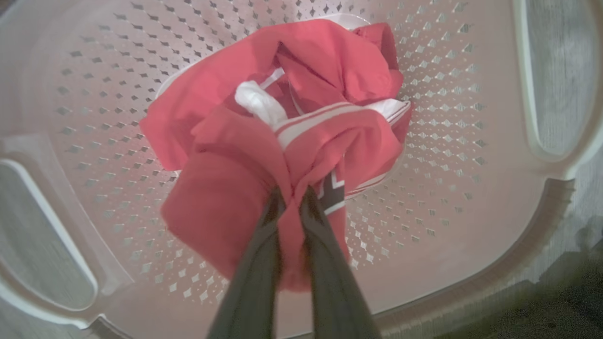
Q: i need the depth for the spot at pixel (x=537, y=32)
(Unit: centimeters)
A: 28.2 cm
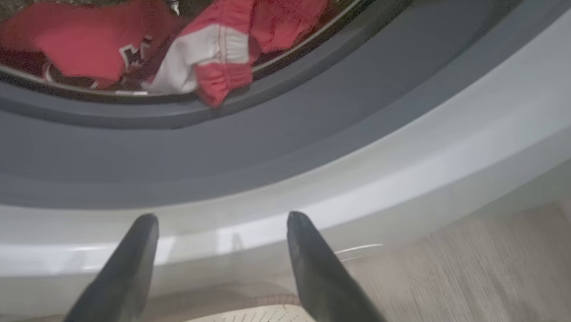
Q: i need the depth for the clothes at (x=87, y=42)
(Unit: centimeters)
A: 19.5 cm
